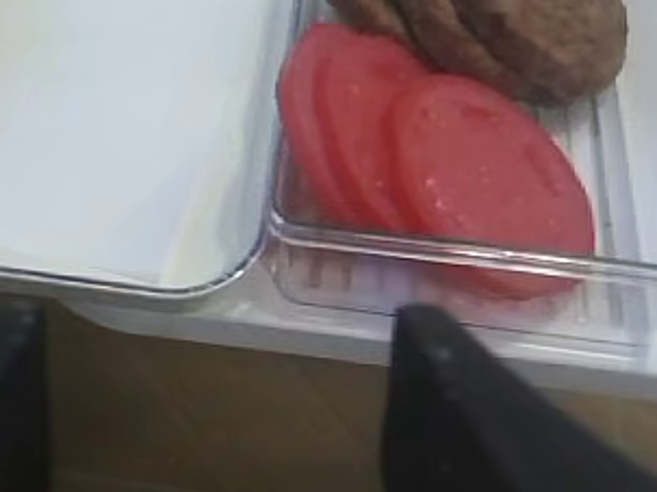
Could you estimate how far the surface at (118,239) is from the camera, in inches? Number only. 14.1
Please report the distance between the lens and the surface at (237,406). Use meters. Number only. 1.292
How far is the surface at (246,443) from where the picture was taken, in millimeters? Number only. 1268
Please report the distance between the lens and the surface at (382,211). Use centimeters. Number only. 32.5
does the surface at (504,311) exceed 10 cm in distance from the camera Yes
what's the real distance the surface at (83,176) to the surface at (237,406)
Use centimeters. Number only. 94.6
